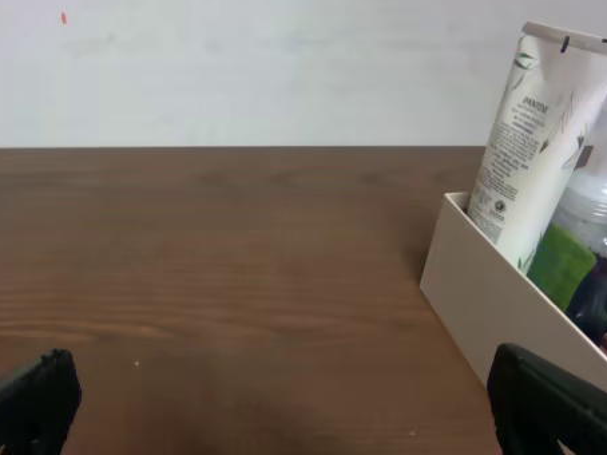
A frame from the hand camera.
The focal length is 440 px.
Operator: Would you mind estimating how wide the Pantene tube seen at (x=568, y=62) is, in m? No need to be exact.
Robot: 0.05
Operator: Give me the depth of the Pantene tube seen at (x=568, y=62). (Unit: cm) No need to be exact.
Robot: 24
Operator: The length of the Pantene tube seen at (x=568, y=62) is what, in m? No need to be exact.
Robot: 0.13
